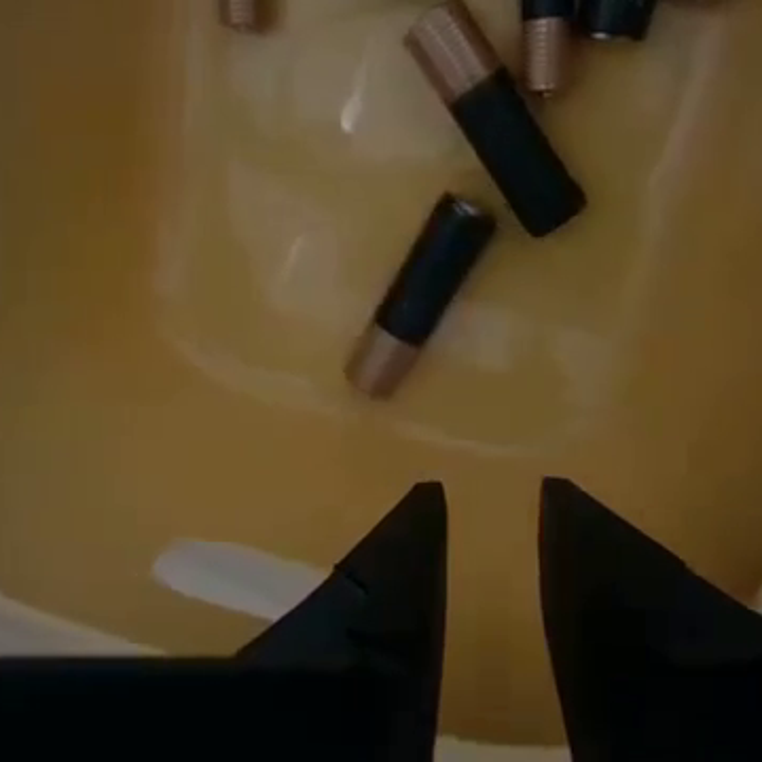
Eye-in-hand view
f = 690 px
**From the tips of the fingers, how far forward along the approach axis is the yellow tray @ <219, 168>? Reply in plain English.**
7.6 cm forward.

**Compute the x-y correction (tool frame, no approach) needed to point the gripper at the small battery @ <538, 43>. Reply in plain English.**
Correction is 1.3 cm to the right and 7.1 cm up.

**In the approach direction, what's the distance between the fingertips and the small battery @ <538, 43>? Reply in plain English.**
It's 5.2 cm.

**You're looking through the wrist camera. How would you move to aim straight at the black-and-copper battery @ <454, 236>? Reply in plain English.**
Shift it 0.2 cm to the left and 3.4 cm up.

**How do I reposition the tool tip sideways and up or down so it's aimed at the yellow tray? Reply in plain English.**
Needs 5.7 cm to the left and 4.7 cm up to point at the yellow tray.

**How far back from the lens is the black-and-copper battery @ <454, 236>? Reply in plain English.**
Roughly 14.7 cm from the viewpoint.

